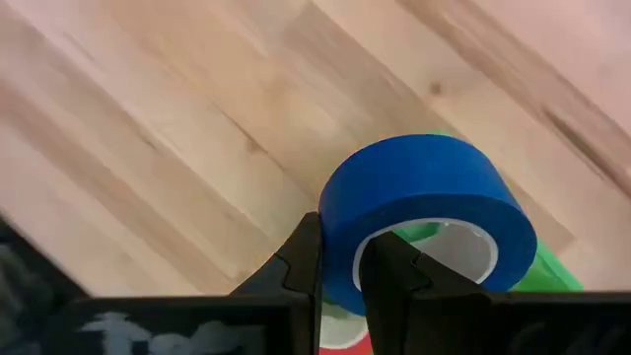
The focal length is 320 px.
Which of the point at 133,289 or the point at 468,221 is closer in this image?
the point at 468,221

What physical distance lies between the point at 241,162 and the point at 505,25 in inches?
6.68

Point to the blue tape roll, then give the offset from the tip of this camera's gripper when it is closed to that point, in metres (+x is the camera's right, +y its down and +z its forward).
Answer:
[424, 213], offset (0.018, -0.009, -0.027)

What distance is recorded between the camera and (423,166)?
0.086 meters

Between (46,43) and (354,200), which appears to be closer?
(354,200)

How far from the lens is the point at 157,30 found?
20.5 centimetres

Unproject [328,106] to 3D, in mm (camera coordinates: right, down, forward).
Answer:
(10, -43, 192)

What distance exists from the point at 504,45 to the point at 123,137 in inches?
9.61

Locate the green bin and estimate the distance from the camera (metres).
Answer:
(547, 276), 0.184 metres

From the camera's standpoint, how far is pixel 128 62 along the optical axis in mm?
212

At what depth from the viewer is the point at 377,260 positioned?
0.260 feet

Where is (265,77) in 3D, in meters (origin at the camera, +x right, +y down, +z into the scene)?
(-0.029, -0.061, 0.197)

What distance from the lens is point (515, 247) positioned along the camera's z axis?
90 millimetres

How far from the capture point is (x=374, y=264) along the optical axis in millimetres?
82

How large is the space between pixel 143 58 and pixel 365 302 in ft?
0.684

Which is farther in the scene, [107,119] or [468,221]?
[107,119]

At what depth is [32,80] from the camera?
0.748ft

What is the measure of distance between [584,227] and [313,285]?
0.619ft

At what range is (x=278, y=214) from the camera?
0.210 meters
